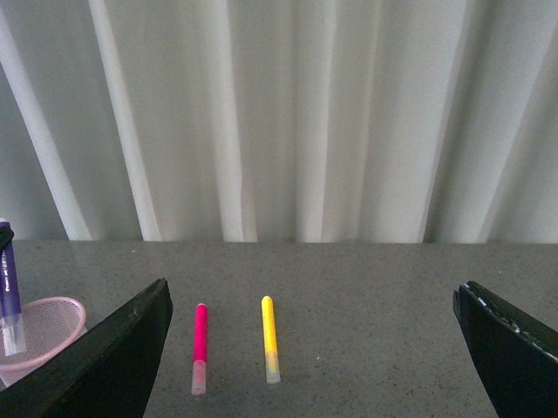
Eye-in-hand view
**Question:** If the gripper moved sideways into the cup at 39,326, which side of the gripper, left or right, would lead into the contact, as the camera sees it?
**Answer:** Left.

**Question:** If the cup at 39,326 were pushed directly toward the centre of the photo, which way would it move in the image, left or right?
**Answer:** Right.

